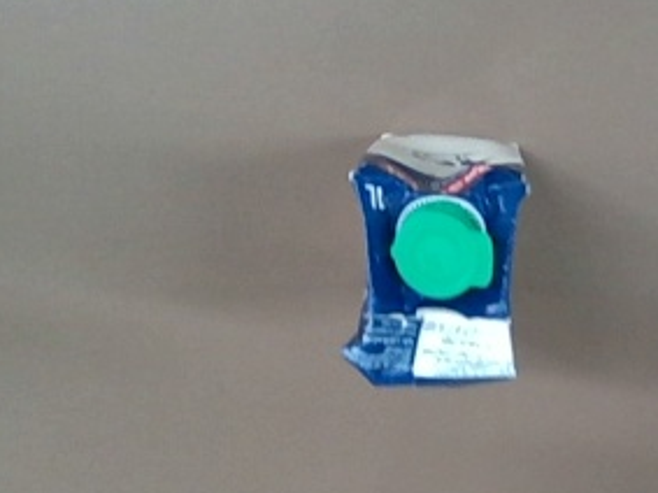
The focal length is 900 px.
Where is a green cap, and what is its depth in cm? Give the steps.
Location: (442, 243)
Edges: (391, 248), (494, 248)
Size in the image = 494 - 391 = 103 px
True size: about 3.5 cm
Distance = focal length * true size / size in the image = 900 * 3.5 / 103 = 30.6 cm
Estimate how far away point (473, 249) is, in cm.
29.9
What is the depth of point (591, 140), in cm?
48.7
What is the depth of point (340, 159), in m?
0.493
